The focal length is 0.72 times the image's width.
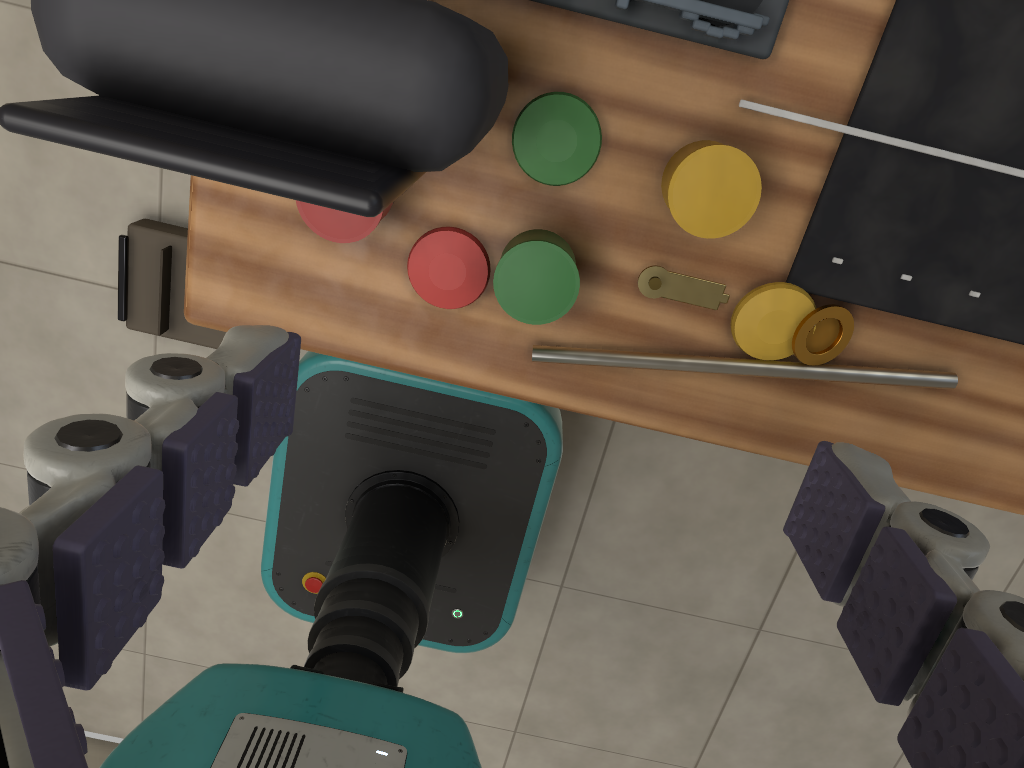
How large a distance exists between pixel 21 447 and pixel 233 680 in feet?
3.48

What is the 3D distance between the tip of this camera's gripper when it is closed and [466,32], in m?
0.27

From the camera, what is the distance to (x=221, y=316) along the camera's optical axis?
0.62 m

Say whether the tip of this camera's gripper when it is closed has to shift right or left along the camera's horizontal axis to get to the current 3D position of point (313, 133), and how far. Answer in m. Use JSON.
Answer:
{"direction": "left", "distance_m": 0.102}

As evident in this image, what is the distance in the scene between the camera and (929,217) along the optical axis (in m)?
0.55

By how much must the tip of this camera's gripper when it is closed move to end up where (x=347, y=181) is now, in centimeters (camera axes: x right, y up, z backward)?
(-7.7, 9.7, -16.4)

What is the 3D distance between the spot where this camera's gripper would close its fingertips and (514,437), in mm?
1071

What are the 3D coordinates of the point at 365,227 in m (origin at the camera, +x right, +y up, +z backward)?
(-0.105, 0.112, -0.534)

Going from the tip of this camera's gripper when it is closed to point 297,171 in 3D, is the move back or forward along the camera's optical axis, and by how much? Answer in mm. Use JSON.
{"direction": "forward", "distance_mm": 160}

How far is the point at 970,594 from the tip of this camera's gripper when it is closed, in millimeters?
74

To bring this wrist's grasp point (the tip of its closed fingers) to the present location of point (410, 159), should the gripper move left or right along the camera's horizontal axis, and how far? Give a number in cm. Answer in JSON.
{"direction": "left", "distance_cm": 5.7}

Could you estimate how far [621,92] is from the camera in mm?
536

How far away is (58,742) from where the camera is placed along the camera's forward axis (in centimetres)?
6.1

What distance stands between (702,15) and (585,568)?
1.29 meters

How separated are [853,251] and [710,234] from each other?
0.416 feet

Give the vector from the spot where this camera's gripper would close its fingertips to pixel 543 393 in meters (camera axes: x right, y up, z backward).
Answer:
(0.019, 0.005, -0.485)

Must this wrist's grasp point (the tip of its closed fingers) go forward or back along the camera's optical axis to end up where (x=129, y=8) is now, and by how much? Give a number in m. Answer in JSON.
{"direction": "forward", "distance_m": 0.179}

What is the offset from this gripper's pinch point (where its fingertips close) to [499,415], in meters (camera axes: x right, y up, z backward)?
(-0.028, -0.038, -1.054)

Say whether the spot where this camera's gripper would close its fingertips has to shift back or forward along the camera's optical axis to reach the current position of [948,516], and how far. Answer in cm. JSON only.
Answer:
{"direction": "back", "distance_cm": 2.1}

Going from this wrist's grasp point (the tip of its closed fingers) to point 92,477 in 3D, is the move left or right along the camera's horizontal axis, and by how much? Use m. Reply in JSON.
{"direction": "left", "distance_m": 0.060}
